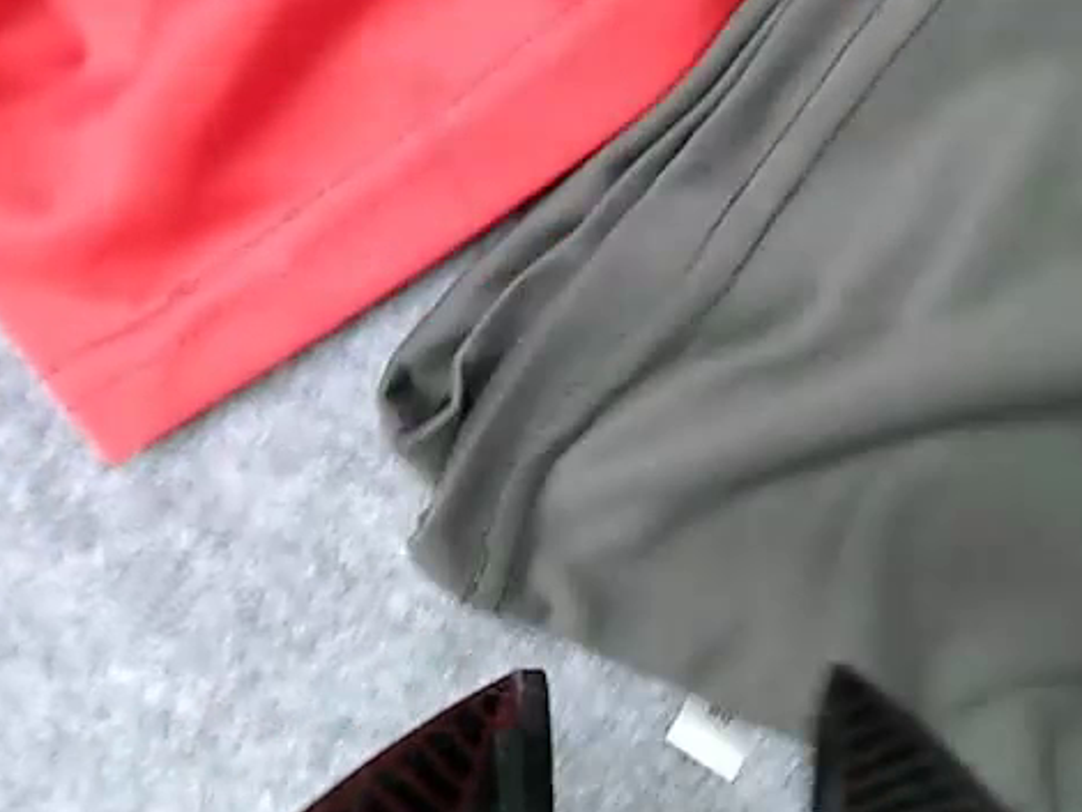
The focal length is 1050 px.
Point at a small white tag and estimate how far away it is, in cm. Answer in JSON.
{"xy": [703, 737], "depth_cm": 21.0}
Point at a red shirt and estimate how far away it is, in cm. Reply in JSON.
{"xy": [275, 155], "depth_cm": 15.2}
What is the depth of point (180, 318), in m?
0.163
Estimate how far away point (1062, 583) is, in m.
0.196
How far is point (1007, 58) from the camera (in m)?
0.161
